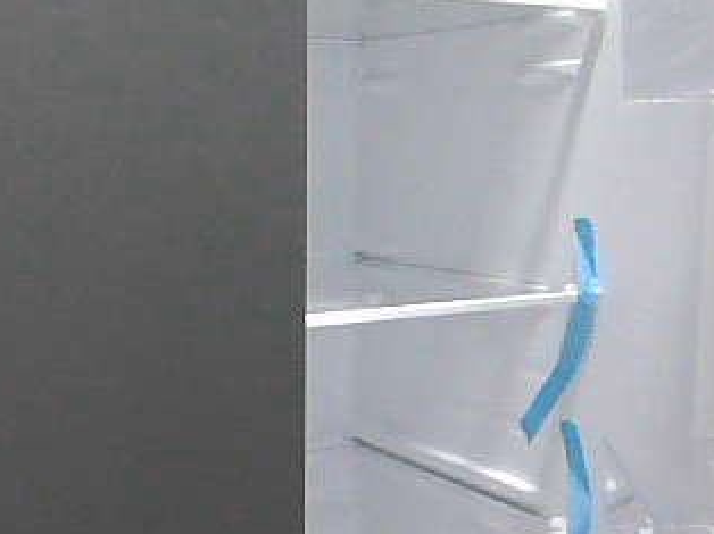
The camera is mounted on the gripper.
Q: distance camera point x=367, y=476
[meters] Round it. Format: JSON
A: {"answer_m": 1.26}
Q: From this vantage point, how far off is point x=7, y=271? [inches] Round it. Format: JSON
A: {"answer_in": 23}
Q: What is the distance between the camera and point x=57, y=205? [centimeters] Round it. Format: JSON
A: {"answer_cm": 59}
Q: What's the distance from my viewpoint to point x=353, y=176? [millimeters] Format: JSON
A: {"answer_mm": 1228}
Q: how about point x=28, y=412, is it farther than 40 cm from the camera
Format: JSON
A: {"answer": true}
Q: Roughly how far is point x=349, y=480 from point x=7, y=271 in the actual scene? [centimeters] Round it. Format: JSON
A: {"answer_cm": 75}
